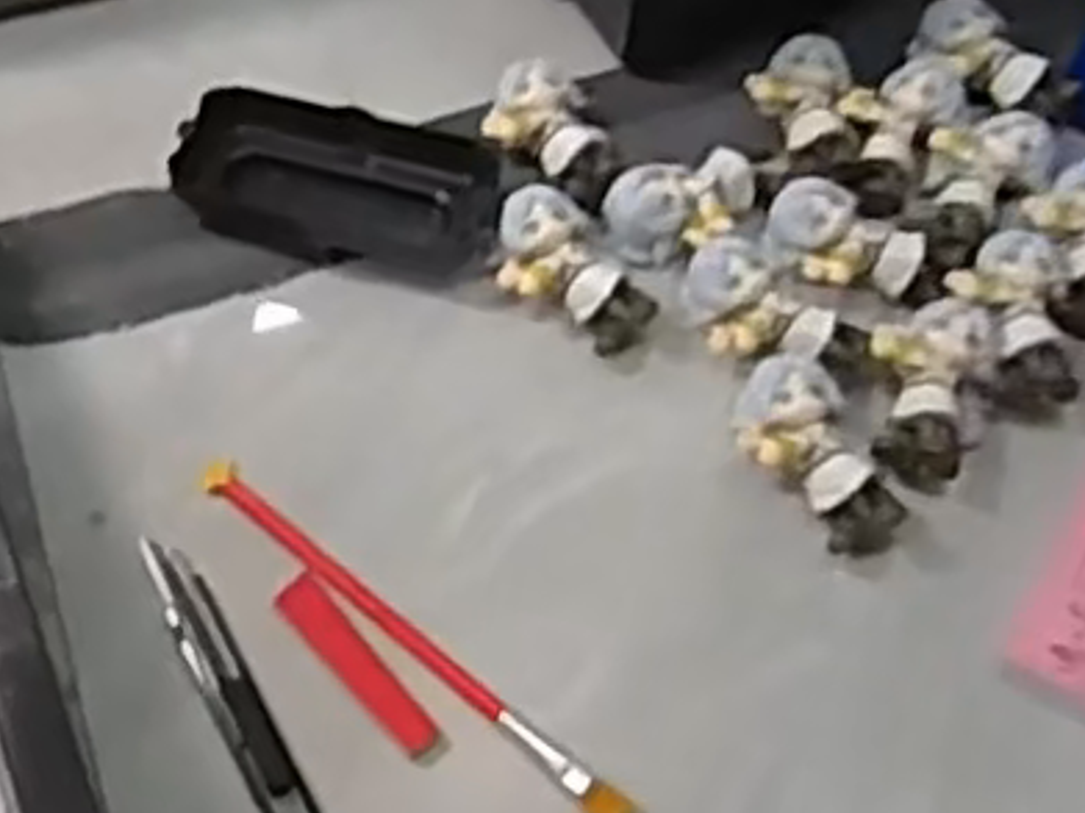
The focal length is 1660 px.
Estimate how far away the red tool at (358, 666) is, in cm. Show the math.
Edges: (287, 583), (432, 757)
Actual size parallel to the image plane: about 6.7 cm
Size in the image = sqrt((432 - 287)^2 + (757 - 583)^2) = 226 px
Distance = focal length * actual size / size in the image = 1660 * 6.7 / 226 = 49.2 cm
